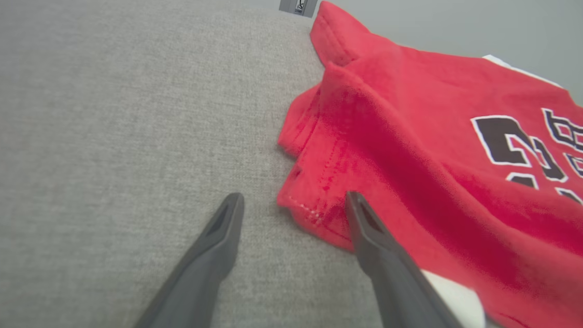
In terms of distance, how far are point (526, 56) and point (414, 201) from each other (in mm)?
754

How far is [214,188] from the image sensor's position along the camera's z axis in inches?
3.93

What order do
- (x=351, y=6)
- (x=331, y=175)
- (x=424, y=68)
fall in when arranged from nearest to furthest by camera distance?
(x=331, y=175)
(x=424, y=68)
(x=351, y=6)

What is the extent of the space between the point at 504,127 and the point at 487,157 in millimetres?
35

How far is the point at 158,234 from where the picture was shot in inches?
3.32

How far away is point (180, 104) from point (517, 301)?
172 mm

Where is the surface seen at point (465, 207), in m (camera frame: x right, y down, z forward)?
(0.068, 0.017, 0.096)

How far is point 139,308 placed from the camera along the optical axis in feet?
0.23

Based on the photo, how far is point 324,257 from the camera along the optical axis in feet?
0.31

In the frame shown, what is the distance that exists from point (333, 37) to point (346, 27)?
0.02 meters

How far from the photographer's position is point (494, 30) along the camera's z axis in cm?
54.6

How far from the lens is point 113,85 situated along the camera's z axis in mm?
121

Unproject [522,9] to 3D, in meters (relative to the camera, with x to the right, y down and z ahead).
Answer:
(0.479, -0.324, 0.510)

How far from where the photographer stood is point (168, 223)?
0.09 meters

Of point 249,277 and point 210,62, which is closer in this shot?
point 249,277

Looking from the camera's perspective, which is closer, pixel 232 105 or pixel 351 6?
pixel 232 105

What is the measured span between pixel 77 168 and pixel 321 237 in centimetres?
9.3

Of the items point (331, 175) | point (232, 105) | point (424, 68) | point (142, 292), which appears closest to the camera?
point (142, 292)

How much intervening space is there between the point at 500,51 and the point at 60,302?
2.680ft

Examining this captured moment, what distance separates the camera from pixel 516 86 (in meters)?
0.20

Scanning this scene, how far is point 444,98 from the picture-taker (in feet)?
0.61

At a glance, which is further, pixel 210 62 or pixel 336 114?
pixel 210 62

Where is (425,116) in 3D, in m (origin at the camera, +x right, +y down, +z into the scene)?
(0.089, -0.031, 0.167)
